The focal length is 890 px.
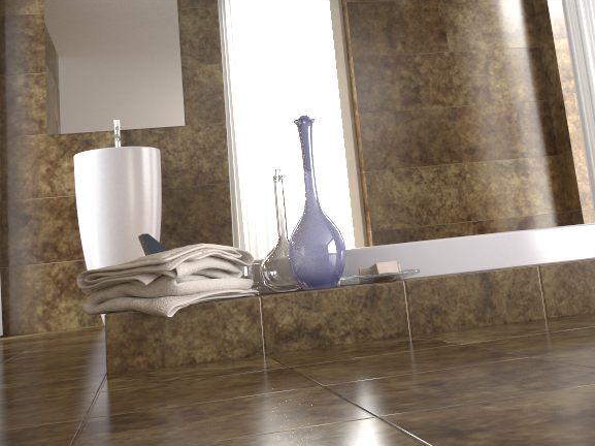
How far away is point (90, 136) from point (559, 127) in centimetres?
286

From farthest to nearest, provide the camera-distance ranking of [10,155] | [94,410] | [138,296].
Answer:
[10,155], [138,296], [94,410]

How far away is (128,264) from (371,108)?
11.8 feet

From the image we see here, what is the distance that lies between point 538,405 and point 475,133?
4.67m

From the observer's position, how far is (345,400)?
4.01ft

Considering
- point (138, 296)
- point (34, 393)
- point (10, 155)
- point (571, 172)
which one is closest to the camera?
point (34, 393)

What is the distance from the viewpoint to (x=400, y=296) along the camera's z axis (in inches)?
82.6

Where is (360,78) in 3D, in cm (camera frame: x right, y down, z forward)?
(39, -88, 544)

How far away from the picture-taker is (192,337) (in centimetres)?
202

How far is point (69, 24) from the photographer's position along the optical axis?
5179 millimetres

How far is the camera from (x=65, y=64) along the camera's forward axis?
16.9ft

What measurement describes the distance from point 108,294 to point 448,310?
766mm

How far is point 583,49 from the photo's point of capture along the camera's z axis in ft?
16.4

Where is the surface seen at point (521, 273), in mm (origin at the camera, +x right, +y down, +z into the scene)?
(531, 116, 2147)

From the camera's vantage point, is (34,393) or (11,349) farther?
(11,349)

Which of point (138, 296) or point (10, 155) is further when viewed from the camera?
point (10, 155)

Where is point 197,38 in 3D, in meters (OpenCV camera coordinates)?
(-0.61, -1.10, 5.30)

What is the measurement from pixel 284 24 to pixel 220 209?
1.18 metres

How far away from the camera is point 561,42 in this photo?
215 inches

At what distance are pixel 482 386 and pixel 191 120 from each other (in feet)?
13.9

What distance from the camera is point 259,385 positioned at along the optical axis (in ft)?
4.85

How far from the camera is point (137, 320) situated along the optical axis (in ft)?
6.57

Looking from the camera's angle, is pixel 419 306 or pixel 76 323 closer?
pixel 419 306
